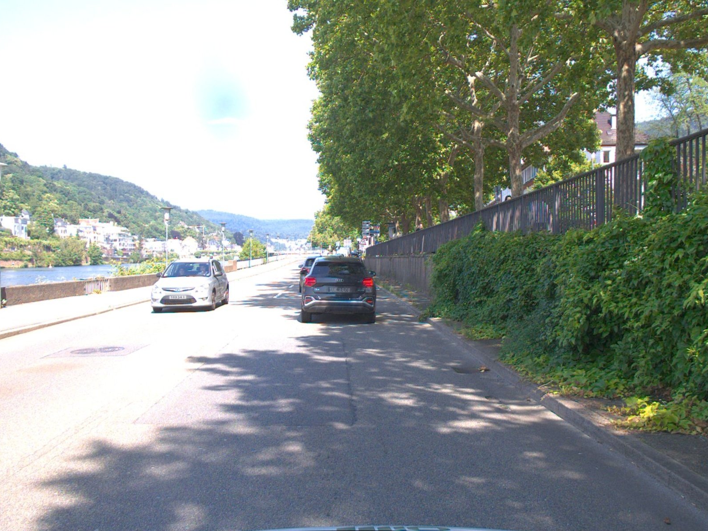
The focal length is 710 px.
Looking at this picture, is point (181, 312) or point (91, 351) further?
point (181, 312)

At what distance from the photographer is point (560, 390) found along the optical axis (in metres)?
7.70

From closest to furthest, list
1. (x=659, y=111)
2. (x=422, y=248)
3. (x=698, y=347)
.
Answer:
(x=698, y=347)
(x=422, y=248)
(x=659, y=111)

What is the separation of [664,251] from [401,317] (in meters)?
11.9

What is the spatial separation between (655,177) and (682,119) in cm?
6531

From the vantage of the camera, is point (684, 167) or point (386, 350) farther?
point (386, 350)

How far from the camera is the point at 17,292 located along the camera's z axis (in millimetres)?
21906

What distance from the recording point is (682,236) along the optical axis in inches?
264

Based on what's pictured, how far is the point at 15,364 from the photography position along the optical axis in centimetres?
1099

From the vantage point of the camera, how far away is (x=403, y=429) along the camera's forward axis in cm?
654

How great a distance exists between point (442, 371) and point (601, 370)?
2684mm

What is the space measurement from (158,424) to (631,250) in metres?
5.09

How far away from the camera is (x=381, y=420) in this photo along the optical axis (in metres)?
6.84

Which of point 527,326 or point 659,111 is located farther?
point 659,111

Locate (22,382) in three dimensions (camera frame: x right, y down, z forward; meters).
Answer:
(-4.19, 1.41, 9.05)

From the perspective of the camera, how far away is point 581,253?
860cm

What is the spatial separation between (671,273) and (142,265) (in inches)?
1614

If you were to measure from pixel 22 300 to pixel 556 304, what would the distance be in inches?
722

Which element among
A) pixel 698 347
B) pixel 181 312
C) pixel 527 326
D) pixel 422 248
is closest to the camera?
pixel 698 347

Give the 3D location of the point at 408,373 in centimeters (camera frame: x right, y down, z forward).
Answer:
(75, 143, 994)

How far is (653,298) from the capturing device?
22.1ft

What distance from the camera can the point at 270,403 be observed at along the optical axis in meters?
7.56

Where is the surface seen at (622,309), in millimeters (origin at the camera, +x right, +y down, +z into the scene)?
(2787, 440, 7421)
